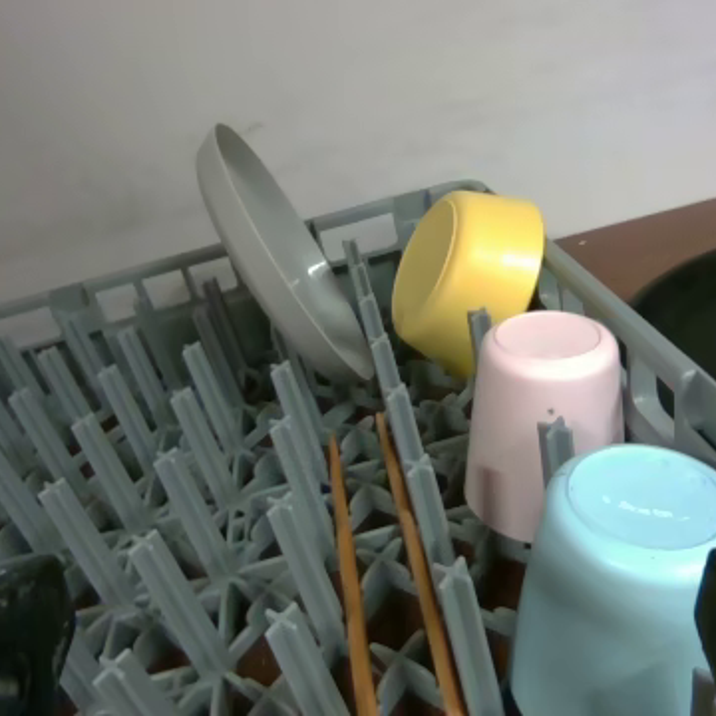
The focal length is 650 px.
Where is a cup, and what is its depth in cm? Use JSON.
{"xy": [549, 376], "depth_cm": 25.2}
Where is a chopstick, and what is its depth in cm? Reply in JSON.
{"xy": [438, 663], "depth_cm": 24.2}
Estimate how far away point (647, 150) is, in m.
0.601
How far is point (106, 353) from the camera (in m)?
0.512
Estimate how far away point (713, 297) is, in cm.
46.1
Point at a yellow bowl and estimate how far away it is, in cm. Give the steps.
Position in the image: (470, 267)
Opposite edges: (428, 354), (506, 197)
Apparent size = sqrt((506 - 428)^2 + (354 - 197)^2) = 175 px
True size: about 10.3 cm
Depth = focal length * true size / apparent size = 650 * 10.3 / 175 = 38.3 cm
